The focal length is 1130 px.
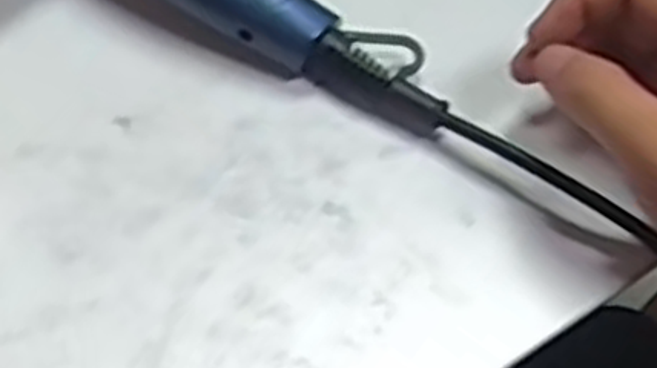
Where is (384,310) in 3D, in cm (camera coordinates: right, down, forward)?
(2.0, 4.5, 40.5)

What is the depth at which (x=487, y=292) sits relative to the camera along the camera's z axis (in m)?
0.410

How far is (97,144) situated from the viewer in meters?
0.447

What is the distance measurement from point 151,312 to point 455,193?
0.122 meters

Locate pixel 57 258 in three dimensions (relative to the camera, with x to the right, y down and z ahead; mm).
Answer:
(-99, 27, 415)

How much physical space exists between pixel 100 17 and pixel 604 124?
0.227m

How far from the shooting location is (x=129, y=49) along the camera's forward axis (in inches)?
18.67

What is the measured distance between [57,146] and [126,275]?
0.223 feet

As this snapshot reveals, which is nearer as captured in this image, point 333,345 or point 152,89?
point 333,345

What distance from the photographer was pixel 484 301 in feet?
1.338

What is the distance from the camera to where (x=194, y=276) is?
1.354 ft

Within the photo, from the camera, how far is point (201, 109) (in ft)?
1.500

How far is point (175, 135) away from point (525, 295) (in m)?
0.151

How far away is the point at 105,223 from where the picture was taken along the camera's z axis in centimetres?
42.4

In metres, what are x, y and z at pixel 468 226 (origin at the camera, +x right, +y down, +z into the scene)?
(0.053, 0.016, 0.423)

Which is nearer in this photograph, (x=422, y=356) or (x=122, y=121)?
(x=422, y=356)

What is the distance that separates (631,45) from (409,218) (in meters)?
0.104

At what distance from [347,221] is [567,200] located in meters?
0.083

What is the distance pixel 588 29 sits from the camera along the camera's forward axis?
41.4 cm

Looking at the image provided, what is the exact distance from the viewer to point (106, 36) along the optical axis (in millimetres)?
479

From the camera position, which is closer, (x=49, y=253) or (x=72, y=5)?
(x=49, y=253)
